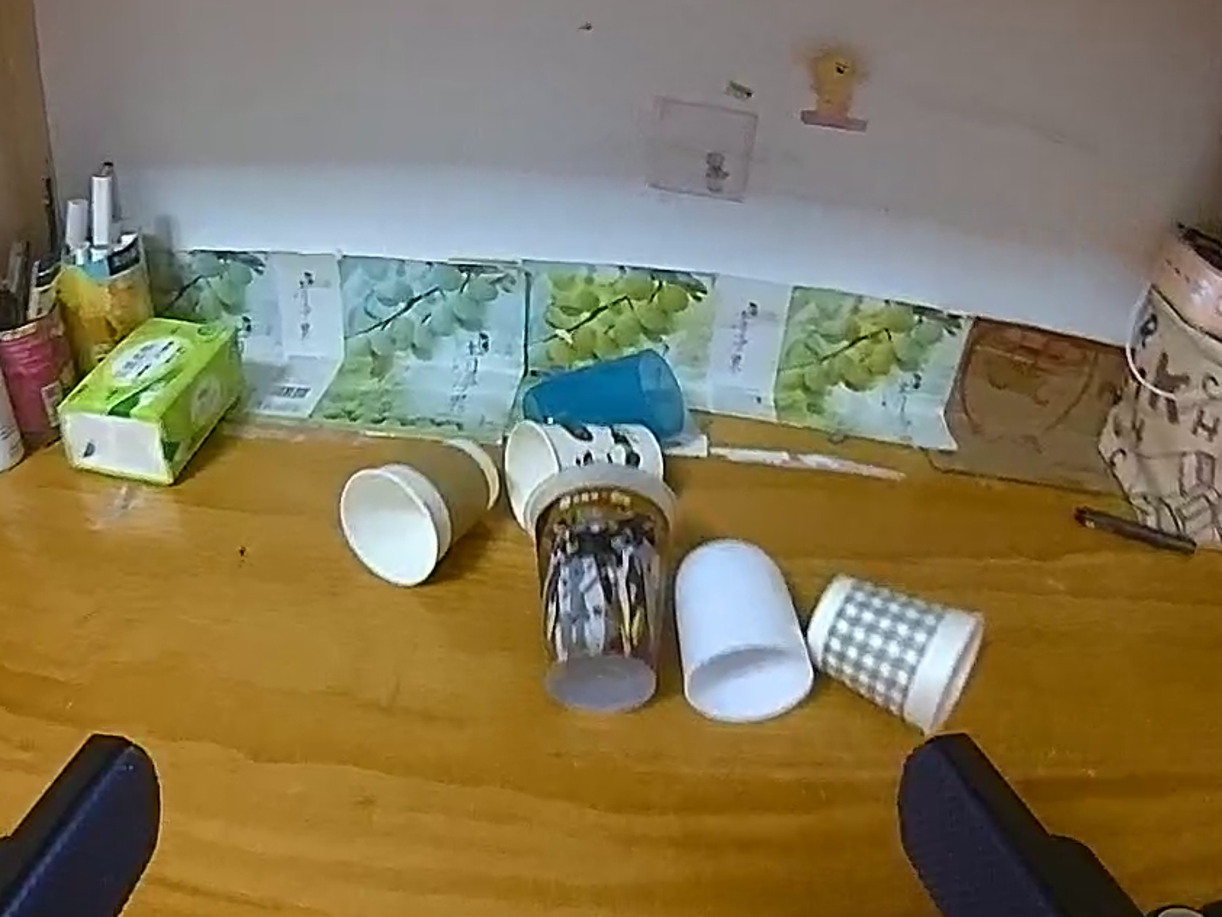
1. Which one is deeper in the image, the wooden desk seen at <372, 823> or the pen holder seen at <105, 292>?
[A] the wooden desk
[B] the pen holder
[B] the pen holder
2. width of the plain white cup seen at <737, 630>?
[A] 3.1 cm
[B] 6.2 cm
[B] 6.2 cm
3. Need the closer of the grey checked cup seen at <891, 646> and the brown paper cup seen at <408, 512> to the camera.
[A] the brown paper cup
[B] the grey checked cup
[B] the grey checked cup
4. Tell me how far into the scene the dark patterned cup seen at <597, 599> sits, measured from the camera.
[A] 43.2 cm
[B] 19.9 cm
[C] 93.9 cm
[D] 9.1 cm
[A] 43.2 cm
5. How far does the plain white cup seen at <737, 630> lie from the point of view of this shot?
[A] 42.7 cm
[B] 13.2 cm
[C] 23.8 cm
[A] 42.7 cm
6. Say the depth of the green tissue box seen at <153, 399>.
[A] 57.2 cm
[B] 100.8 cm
[A] 57.2 cm
